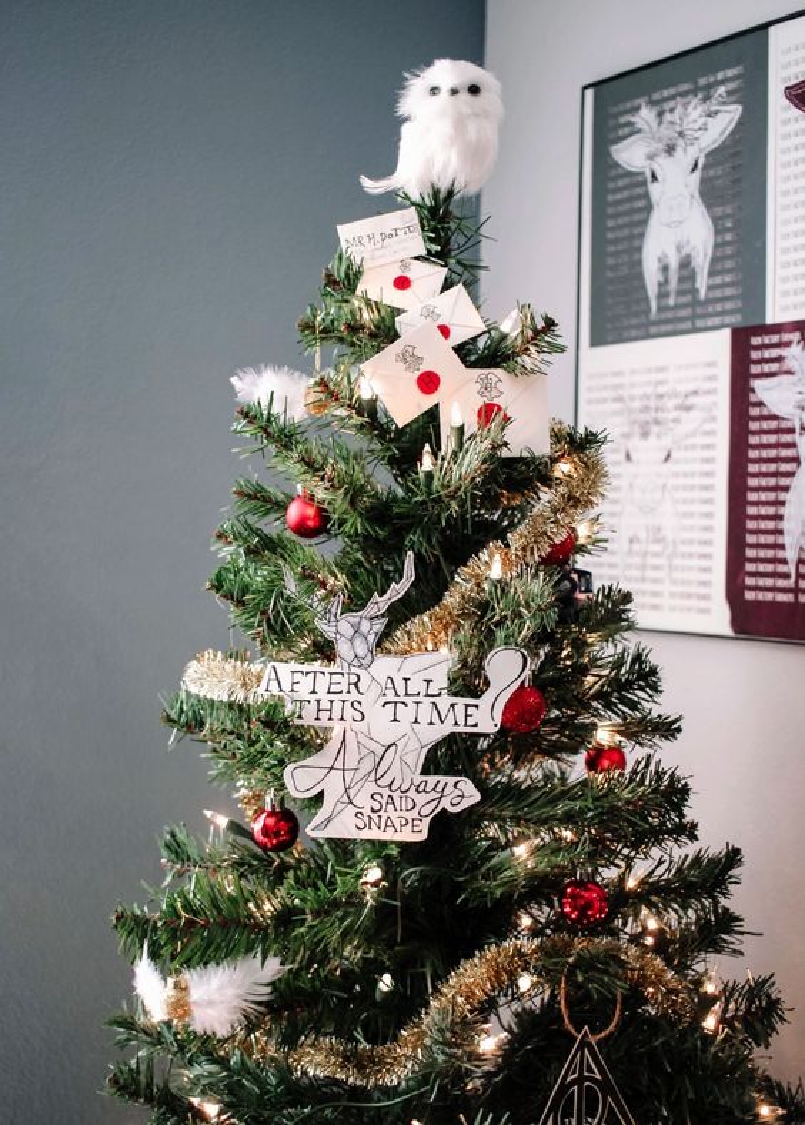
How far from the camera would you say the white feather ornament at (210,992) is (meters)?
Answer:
1.50
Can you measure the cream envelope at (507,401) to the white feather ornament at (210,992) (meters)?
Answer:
0.62
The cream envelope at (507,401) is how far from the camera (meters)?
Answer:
1.63
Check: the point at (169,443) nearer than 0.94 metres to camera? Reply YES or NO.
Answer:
NO
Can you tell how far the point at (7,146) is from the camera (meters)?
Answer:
2.07
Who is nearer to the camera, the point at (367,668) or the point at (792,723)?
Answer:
point at (367,668)
